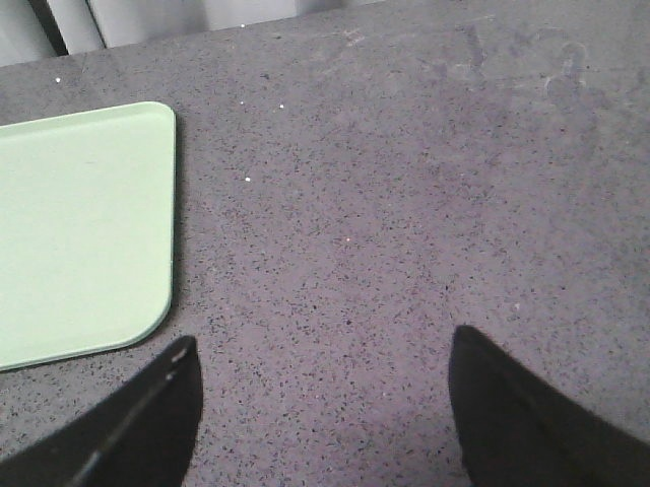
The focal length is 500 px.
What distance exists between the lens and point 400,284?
1.172 feet

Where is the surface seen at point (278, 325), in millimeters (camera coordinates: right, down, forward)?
(-30, 65, 346)

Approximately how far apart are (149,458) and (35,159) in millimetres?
470

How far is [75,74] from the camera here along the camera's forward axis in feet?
1.845

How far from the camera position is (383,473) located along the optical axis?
0.928ft

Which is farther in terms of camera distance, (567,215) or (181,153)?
(181,153)

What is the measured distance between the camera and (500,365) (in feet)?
0.306

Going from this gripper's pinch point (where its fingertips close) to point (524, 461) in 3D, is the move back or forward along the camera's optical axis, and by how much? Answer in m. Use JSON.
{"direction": "back", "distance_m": 0.039}

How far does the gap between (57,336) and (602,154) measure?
442mm

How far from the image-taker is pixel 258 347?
0.337 m

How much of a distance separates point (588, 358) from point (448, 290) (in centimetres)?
9.3

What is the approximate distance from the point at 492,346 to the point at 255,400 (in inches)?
9.48

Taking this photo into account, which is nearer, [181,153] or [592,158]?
[592,158]

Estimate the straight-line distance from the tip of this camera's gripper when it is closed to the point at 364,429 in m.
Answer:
0.202

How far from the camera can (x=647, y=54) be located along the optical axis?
0.494m

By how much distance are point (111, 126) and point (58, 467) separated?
18.96 inches

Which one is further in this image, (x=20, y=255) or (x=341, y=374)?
(x=20, y=255)

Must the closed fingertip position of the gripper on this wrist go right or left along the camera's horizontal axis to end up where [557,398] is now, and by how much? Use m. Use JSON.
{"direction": "right", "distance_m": 0.035}

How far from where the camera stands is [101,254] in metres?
0.395

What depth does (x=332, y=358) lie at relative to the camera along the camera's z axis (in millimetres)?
327

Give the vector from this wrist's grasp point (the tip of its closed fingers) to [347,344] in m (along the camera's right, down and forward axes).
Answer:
(0.014, 0.043, 0.216)

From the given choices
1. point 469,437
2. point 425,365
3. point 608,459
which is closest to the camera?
point 608,459

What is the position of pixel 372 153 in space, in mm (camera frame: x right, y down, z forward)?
(45, -69, 443)

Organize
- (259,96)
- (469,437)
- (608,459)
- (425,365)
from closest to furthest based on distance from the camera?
(608,459) < (469,437) < (425,365) < (259,96)

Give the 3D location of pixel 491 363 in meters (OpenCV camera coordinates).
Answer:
(0.031, 0.025, 0.094)

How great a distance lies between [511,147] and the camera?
16.99 inches

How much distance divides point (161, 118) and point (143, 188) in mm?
92
